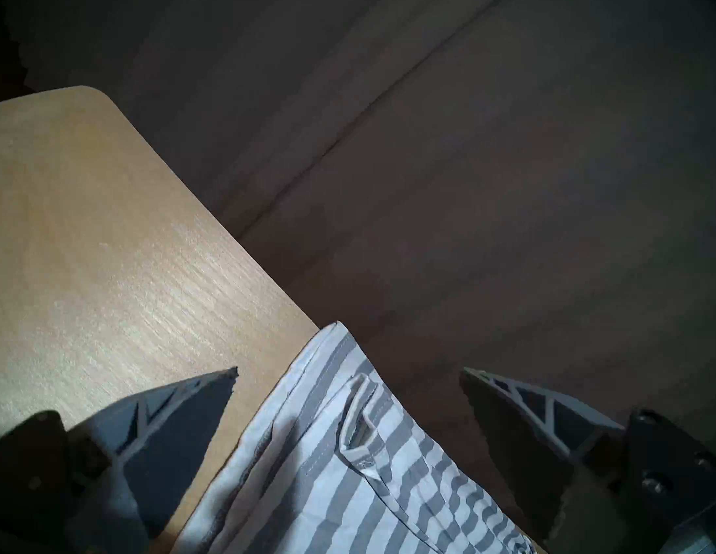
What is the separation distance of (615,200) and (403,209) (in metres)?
0.45

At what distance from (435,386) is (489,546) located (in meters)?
0.70

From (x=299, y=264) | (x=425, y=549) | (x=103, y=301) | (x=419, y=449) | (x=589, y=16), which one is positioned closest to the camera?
(x=103, y=301)

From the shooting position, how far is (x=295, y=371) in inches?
8.50

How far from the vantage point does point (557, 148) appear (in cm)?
59.5

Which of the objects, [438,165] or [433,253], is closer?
[438,165]

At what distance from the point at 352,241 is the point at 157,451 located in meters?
0.75

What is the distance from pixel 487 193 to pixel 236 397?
2.142 feet

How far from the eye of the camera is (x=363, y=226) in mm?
779

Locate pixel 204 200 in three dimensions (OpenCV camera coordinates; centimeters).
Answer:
(-42.5, -21.4, 85.9)

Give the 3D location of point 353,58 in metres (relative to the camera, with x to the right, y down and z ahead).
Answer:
(-0.009, -0.442, 0.611)

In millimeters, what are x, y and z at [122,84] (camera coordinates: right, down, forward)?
(-645, -533, 746)

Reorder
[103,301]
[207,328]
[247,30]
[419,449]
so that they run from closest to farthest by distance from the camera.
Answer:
1. [103,301]
2. [207,328]
3. [419,449]
4. [247,30]

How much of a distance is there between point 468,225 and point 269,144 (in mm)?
499

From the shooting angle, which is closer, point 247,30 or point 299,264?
point 247,30

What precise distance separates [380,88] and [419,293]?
480mm

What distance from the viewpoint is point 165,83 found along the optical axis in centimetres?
72.3

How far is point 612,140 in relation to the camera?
55.4 cm

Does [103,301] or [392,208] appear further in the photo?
[392,208]

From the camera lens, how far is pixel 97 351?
13.5 cm

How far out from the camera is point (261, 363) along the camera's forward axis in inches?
8.07

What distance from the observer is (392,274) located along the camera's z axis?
820 mm

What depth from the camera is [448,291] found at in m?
0.80
